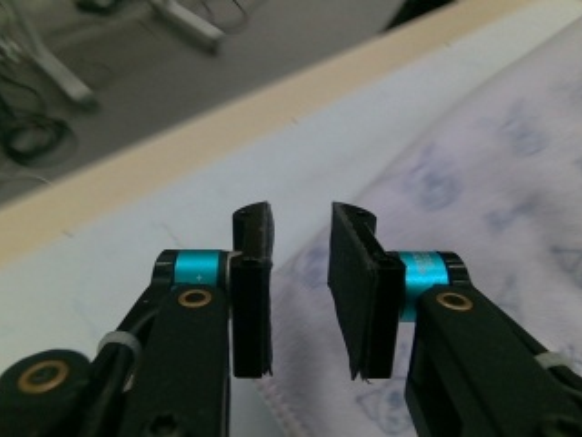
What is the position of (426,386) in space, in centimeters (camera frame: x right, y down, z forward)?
(2.3, 2.9, 7.0)

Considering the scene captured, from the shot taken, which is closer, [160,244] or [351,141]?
[160,244]

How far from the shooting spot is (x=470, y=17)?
0.47 m

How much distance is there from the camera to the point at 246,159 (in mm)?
310

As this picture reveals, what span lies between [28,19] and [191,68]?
666 mm

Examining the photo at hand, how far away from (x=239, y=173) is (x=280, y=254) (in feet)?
0.26

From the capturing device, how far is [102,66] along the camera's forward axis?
4.912ft

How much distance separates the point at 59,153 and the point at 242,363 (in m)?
1.36

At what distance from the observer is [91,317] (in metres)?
0.23

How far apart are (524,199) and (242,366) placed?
18.4 centimetres

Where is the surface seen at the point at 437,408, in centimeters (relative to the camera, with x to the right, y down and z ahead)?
(2.4, 3.2, 6.7)

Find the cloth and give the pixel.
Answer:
(533, 182)

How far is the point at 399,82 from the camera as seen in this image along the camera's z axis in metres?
0.38

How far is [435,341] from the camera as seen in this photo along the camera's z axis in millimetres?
65

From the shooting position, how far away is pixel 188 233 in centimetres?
26.4

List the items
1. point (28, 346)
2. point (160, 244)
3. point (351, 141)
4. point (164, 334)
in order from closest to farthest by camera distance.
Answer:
point (164, 334) → point (28, 346) → point (160, 244) → point (351, 141)

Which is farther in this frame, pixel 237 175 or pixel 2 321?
pixel 237 175

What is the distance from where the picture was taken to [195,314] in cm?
6.4
